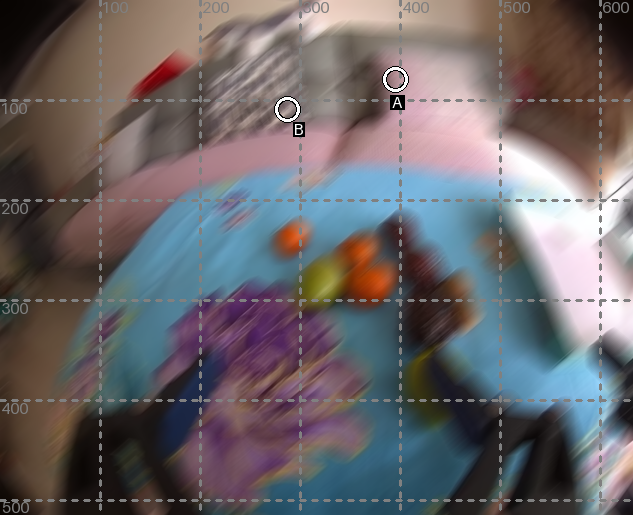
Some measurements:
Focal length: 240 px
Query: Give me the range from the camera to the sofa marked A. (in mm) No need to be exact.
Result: 593
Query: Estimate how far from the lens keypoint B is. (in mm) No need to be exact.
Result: 704
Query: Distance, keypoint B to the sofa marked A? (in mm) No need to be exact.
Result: 400
